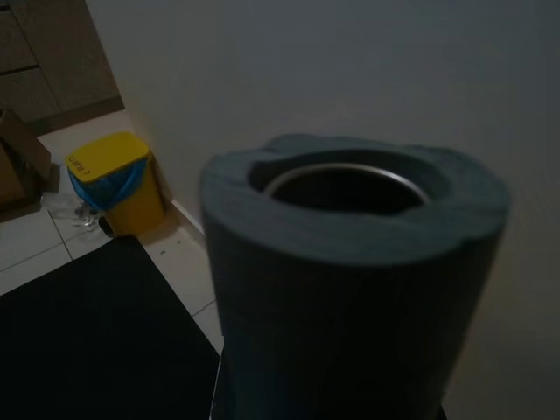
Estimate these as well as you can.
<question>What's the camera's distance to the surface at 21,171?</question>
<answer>123.3 centimetres.</answer>
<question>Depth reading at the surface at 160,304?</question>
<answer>93.4 centimetres.</answer>
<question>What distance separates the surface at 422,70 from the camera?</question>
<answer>30.2 centimetres.</answer>
